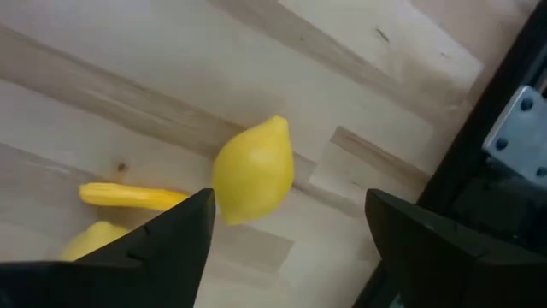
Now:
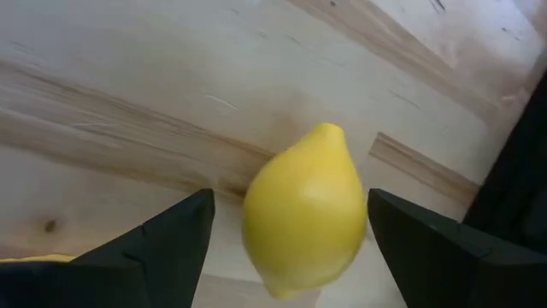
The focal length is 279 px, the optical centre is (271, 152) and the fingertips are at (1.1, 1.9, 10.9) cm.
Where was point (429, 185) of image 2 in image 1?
[384, 171]
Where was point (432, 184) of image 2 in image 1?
[387, 170]
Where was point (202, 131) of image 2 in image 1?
[213, 116]
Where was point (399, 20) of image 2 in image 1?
[352, 49]
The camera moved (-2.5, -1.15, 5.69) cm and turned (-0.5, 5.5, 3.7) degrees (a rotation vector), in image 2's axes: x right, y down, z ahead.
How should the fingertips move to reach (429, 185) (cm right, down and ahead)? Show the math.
Same point in image 1: (384, 171)
Lens distortion: small
Without the rotation = (384, 171) rotated by (0.5, -5.5, -3.7) degrees = (355, 162)
Disparity in x = 355 - 429 = -74 px
Pixels from centre = 355 - 271 = 84 px
Depth = (focal length * move right - pixels from centre * move ahead) / disparity = (279 * (-2.5) - 84 * 5.69) / (-74) = (-697.5 - 477.96) / (-74) = -1175.46 / (-74) = 15.9 cm
Right of the camera = (x - centre x) * depth / focal length = (429 - 271) * 15.9 / 279 = 9.0 cm
Down from the camera = (y - centre y) * depth / focal length = (185 - 152) * 15.9 / 279 = 1.9 cm
Offset = (right, down, depth) - fingertips = (9.0, 1.9, 15.9) - (1.1, 1.9, 10.9) = (7.9, 0.0, 5.0) cm
Between the fingers? no
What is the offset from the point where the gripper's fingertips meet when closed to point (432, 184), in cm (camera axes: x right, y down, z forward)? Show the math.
Same point in image 1: (387, 170)
Lens distortion: small
Without the rotation = (387, 170) rotated by (0.5, -5.5, -3.7) degrees = (357, 161)
Disparity in x = 357 - 432 = -75 px
Pixels from centre = 357 - 271 = 86 px
Depth = (focal length * move right - pixels from centre * move ahead) / disparity = (279 * (-2.5) - 86 * 5.69) / (-75) = (-697.5 - 489.34) / (-75) = -1186.84 / (-75) = 15.8 cm
Right of the camera = (x - centre x) * depth / focal length = (432 - 271) * 15.8 / 279 = 9.1 cm
Down from the camera = (y - centre y) * depth / focal length = (184 - 152) * 15.8 / 279 = 1.8 cm
Offset = (right, down, depth) - fingertips = (9.1, 1.8, 15.8) - (1.1, 1.9, 10.9) = (8.0, -0.1, 4.9) cm
Between the fingers? no
